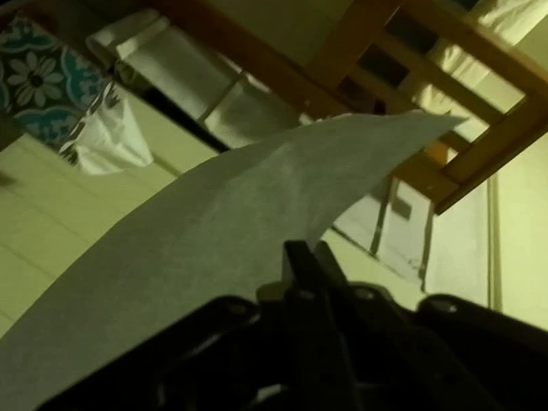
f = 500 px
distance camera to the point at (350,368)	9.5 centimetres.
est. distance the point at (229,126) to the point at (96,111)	44.9 centimetres.
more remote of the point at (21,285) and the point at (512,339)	The point at (21,285).
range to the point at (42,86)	52.8 centimetres.
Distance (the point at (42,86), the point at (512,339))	54.1 centimetres.
